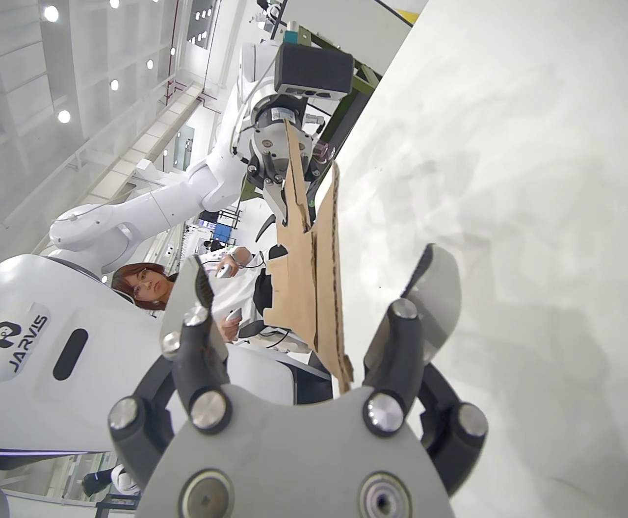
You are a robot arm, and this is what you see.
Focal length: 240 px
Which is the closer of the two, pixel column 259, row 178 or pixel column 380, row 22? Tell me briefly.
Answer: I'd say pixel column 259, row 178.
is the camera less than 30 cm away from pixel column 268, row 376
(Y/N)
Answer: N.
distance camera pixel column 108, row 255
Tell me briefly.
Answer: About 46.6 cm.
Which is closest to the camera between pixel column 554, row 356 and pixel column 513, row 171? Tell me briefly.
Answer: Should be pixel column 554, row 356.
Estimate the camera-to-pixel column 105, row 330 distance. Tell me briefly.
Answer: It's roughly 34.5 cm from the lens.
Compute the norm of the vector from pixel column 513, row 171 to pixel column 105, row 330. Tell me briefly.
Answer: It comes to 56.9 cm.
